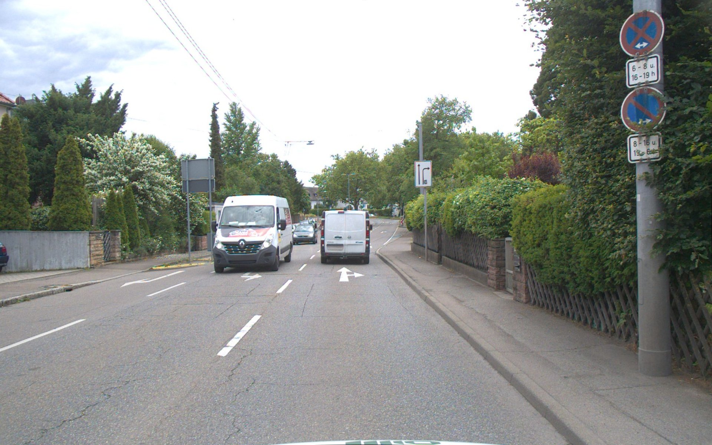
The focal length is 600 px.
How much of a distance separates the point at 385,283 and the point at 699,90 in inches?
403

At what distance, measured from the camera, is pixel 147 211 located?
27922mm

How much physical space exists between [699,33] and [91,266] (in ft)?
65.7

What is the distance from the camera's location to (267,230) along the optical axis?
19.3 metres

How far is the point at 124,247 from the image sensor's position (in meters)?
24.2

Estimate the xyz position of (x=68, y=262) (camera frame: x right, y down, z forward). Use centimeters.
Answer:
(-1028, 147, 2100)

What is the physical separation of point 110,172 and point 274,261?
40.8 ft

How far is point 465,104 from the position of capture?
5925 centimetres

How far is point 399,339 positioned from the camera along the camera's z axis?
25.2ft

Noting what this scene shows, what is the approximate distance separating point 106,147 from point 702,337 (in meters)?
28.0

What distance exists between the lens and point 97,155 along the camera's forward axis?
3228 centimetres

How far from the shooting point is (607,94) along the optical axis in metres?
6.27

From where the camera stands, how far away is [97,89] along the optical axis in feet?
117

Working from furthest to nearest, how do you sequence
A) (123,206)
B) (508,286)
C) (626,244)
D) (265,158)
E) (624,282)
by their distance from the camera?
(265,158)
(123,206)
(508,286)
(624,282)
(626,244)

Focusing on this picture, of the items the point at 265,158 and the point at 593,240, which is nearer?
the point at 593,240

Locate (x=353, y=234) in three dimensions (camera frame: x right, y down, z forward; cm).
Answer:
(-28, 55, 2153)

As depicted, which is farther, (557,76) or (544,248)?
(544,248)

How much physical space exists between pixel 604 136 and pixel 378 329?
3906 millimetres

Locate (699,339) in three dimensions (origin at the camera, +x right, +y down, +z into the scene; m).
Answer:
(3.01, 1.03, 5.34)

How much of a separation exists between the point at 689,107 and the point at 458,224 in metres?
10.1

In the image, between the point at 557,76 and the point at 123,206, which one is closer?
the point at 557,76

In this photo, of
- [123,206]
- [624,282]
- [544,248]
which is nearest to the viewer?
[624,282]

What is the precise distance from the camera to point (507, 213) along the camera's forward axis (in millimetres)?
12038
